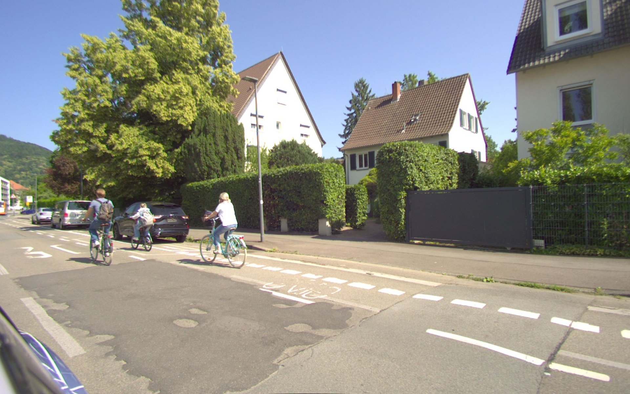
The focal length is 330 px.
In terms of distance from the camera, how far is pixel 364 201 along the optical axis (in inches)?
592

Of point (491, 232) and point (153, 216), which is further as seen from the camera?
point (153, 216)

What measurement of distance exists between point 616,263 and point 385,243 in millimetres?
5313

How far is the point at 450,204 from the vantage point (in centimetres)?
978

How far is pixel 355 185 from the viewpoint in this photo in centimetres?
1472

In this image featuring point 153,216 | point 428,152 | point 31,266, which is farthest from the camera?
point 428,152

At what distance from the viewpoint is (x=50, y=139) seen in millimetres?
21488

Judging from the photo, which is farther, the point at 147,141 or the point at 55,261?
the point at 147,141

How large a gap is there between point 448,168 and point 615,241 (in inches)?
216

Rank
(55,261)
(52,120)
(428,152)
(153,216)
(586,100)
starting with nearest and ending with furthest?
1. (55,261)
2. (153,216)
3. (428,152)
4. (586,100)
5. (52,120)

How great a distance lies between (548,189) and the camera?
8.62 meters

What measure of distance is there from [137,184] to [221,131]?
12.0 meters

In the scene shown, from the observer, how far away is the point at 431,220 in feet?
33.1

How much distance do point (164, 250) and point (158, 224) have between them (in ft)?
2.93

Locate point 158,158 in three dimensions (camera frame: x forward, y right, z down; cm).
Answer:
(1923, -892, -213)

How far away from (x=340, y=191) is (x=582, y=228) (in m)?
7.62

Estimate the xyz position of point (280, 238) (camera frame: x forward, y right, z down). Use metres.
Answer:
(12.35, -1.11, 1.57)

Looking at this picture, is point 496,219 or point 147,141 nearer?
point 496,219

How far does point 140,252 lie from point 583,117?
59.6ft

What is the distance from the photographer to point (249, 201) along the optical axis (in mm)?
15879

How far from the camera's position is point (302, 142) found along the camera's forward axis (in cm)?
2822

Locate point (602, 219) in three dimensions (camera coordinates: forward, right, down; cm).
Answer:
(778, 696, 55)

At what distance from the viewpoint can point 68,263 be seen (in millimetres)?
8231
